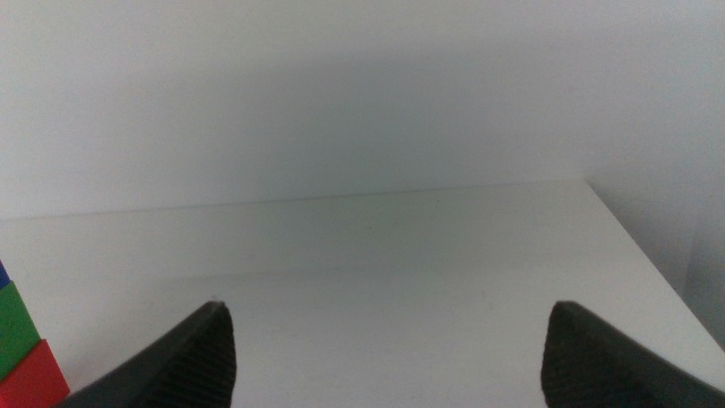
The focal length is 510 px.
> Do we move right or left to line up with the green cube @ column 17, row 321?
left
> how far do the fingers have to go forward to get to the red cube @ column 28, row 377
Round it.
18 centimeters
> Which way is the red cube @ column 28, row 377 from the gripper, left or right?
left
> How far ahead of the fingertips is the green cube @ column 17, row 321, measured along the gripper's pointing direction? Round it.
19 centimeters
